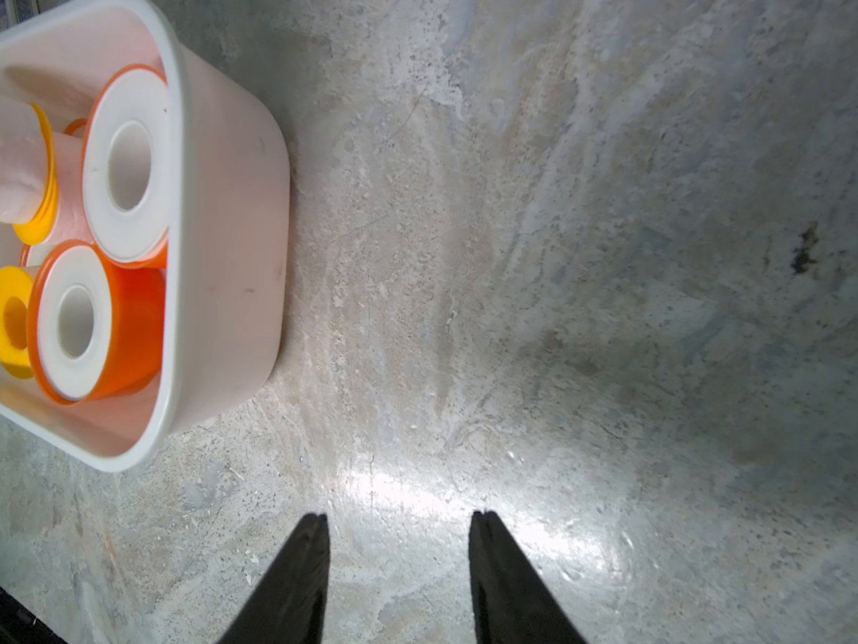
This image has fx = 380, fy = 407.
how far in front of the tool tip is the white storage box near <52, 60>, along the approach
0.137 metres.
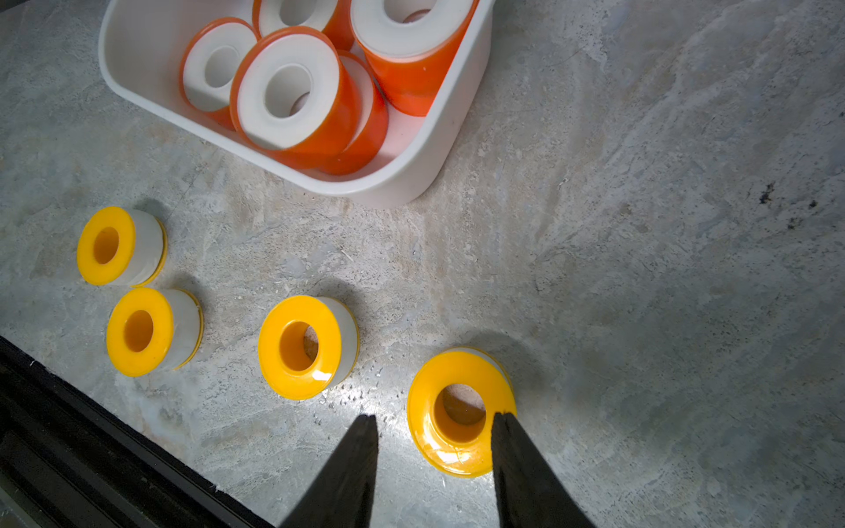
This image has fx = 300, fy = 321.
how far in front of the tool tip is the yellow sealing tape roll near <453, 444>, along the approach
0.034 metres.
